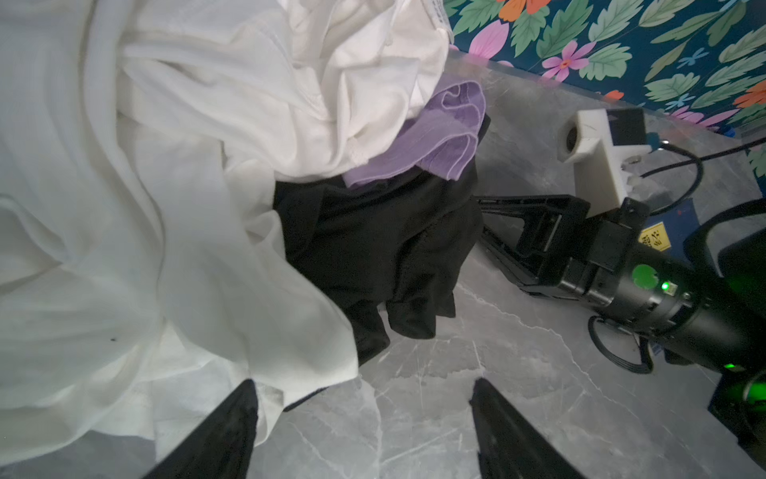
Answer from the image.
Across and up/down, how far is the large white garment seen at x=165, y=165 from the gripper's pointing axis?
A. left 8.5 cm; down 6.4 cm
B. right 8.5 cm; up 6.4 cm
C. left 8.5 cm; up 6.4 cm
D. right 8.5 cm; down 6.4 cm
C
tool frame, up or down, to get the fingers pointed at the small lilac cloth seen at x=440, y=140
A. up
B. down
A
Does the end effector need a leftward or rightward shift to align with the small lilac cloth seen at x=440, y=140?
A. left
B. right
B
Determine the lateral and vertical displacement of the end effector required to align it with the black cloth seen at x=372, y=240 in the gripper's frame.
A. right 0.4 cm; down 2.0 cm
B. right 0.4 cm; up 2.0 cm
B
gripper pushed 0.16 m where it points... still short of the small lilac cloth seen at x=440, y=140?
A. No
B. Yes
A
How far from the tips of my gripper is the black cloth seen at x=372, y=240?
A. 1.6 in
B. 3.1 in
B
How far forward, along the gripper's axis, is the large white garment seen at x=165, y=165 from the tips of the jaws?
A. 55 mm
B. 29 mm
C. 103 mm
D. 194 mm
A
